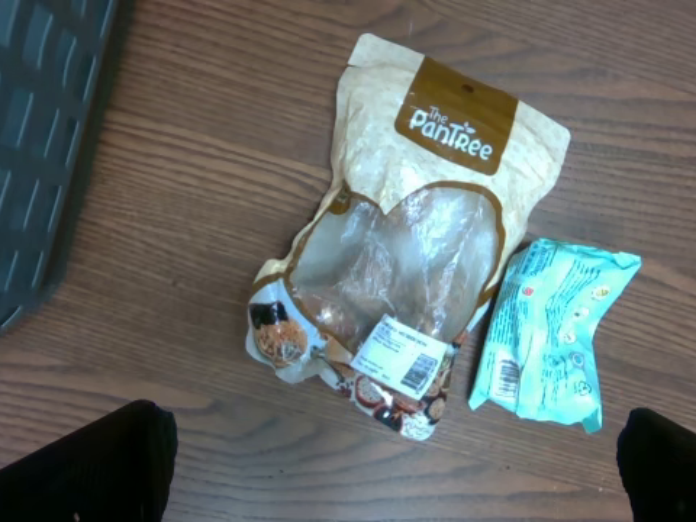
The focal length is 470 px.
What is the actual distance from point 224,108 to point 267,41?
52mm

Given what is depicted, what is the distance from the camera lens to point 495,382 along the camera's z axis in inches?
11.31

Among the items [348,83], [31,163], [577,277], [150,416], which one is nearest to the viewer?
[150,416]

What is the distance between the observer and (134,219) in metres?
0.312

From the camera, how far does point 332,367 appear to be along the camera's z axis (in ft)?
0.926

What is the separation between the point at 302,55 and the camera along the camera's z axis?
313 millimetres

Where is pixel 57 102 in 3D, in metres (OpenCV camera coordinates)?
(-0.140, -0.077, 0.241)

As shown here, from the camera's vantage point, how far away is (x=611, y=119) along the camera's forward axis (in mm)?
309

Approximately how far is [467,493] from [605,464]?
3.84 inches

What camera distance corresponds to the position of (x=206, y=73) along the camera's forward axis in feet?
1.028

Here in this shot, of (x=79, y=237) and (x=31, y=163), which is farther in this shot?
(x=79, y=237)

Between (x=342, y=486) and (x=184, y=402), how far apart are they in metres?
0.116

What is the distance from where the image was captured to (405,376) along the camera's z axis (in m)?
0.279

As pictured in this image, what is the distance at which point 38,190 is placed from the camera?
0.245 metres

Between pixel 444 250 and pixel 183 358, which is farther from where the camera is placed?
pixel 183 358

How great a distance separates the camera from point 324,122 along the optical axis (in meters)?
0.312

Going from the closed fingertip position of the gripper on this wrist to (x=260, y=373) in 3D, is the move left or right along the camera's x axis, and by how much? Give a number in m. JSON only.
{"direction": "left", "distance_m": 0.064}

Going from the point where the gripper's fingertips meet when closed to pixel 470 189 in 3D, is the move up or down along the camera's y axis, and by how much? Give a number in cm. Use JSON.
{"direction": "up", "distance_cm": 7.7}

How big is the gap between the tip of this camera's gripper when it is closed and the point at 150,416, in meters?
0.047

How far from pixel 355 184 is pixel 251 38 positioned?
127 millimetres

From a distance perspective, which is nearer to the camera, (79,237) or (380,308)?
(380,308)

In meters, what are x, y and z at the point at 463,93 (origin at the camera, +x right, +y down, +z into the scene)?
(0.073, -0.106, 0.292)

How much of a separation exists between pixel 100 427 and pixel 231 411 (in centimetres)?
24.0

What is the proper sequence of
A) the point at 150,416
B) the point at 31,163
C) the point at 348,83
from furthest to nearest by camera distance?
the point at 348,83, the point at 31,163, the point at 150,416

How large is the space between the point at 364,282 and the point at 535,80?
183mm

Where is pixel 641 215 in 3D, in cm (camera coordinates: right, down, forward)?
(20.3, -3.2, 30.7)

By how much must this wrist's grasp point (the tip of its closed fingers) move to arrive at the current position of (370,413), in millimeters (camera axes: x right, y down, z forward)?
(6, 59, 192)
